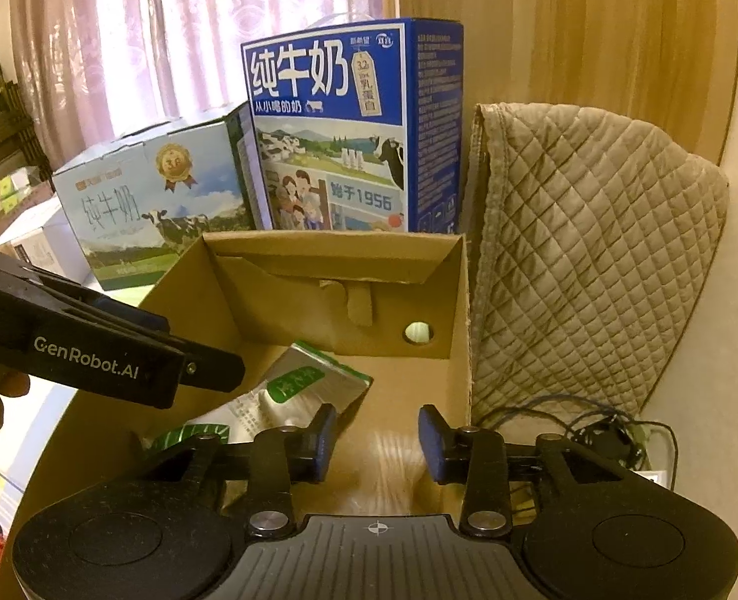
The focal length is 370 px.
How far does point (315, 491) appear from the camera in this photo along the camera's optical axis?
24.7 cm

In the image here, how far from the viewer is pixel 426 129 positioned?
294 millimetres

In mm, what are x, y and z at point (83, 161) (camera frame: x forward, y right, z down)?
(341, -357, -181)

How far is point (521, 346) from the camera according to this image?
1.713 feet

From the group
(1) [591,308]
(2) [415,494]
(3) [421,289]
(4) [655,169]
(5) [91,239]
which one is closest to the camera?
(2) [415,494]

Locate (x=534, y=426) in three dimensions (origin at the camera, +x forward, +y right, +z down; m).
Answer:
(0.613, 0.307, 0.231)

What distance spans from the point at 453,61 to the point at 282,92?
0.175 meters

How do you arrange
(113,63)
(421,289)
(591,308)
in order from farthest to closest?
1. (113,63)
2. (591,308)
3. (421,289)

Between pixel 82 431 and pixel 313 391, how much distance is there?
17.5 centimetres

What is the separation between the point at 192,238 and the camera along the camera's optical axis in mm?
425

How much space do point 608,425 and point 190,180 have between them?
0.780 m

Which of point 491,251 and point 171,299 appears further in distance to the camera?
point 491,251

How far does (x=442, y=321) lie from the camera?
0.996ft

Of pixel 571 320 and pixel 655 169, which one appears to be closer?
pixel 655 169

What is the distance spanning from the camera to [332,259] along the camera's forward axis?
27.7cm

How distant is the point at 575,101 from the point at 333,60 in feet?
0.995

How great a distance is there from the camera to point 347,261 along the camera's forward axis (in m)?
0.277

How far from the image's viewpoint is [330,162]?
35.8 centimetres

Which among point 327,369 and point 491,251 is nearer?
point 327,369

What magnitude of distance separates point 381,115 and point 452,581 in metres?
0.317

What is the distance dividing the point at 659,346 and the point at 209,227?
71.3 centimetres

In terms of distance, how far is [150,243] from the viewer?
42.5 cm

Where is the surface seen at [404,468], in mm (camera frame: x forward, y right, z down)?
(259, 26, 126)
